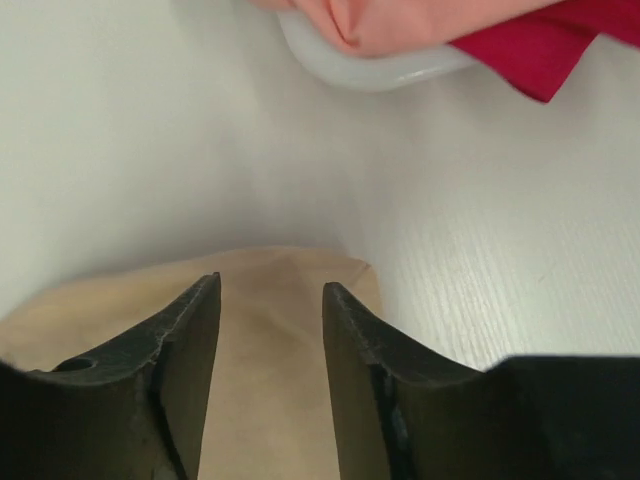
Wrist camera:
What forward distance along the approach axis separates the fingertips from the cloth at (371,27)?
Approx. 10.0 cm
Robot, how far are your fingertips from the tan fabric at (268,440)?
Approx. 17.1 cm
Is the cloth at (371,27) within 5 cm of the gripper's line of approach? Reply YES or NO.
NO
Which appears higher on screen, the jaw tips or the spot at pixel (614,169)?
The spot at pixel (614,169)
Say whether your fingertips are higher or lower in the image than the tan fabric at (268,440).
Higher
